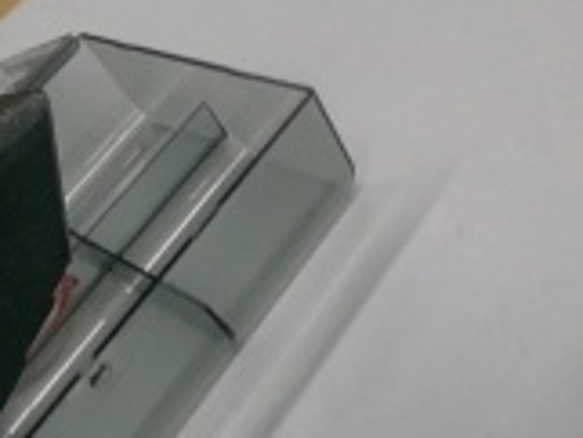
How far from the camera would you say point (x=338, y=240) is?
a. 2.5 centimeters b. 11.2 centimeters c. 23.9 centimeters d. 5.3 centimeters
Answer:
c.
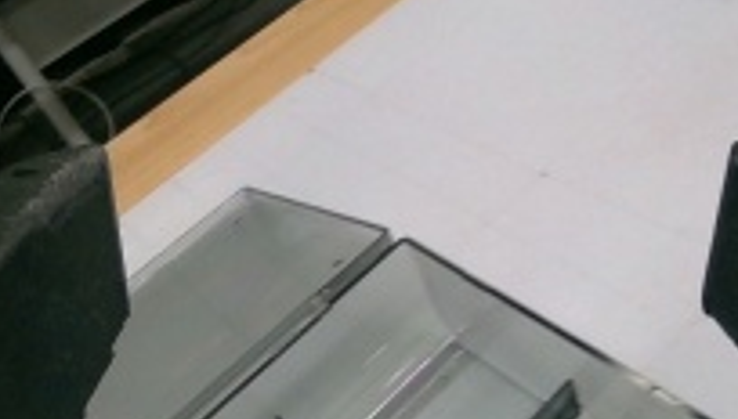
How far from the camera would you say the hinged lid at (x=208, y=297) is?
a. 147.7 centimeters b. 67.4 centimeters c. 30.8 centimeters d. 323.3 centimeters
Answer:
c.
